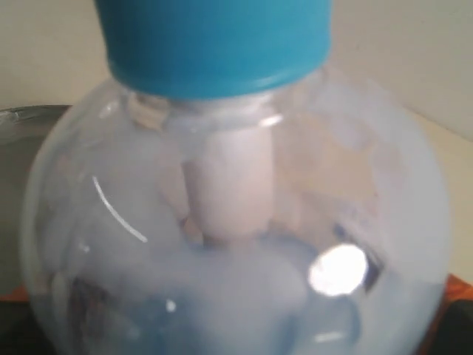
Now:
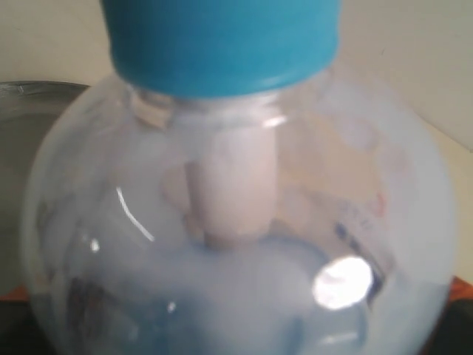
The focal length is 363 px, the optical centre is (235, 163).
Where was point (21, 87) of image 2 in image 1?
[17, 113]
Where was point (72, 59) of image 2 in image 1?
[64, 85]
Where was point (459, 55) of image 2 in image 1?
[429, 45]
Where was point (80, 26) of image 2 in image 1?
[72, 56]
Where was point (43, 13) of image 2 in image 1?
[37, 47]
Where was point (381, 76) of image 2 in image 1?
[361, 74]
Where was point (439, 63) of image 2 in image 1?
[412, 54]
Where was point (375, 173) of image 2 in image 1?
[358, 162]
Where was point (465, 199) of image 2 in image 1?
[452, 180]
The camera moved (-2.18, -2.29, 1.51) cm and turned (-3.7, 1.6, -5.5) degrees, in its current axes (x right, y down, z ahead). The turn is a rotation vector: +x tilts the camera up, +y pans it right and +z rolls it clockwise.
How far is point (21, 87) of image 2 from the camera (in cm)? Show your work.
Match in image 1: (17, 113)
Lens distortion: small
Corrected for the turn = (17, 113) rotated by (3.7, -1.6, 5.5) degrees = (7, 66)
Disparity in y = 66 − 87 = -21 px
Pixels from centre = 66 − 163 = -97 px
Depth = (focal length × move down − pixels from centre × move ahead) ÷ disparity = (363 × (-2.29) − (-97) × 1.51) ÷ (-21) = (-831.27 − (-146.47)) ÷ (-21) = -684.8 ÷ (-21) = 32.6 cm
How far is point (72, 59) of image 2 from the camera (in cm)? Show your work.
Match in image 1: (64, 85)
Lens distortion: small
Corrected for the turn = (64, 85) rotated by (3.7, -1.6, 5.5) degrees = (58, 42)
Disparity in y = 42 − 59 = -17 px
Pixels from centre = 42 − 163 = -121 px
Depth = (focal length × move down − pixels from centre × move ahead) ÷ disparity = (363 × (-2.29) − (-121) × 1.51) ÷ (-17) = (-831.27 − (-182.71)) ÷ (-17) = -648.56 ÷ (-17) = 38.2 cm
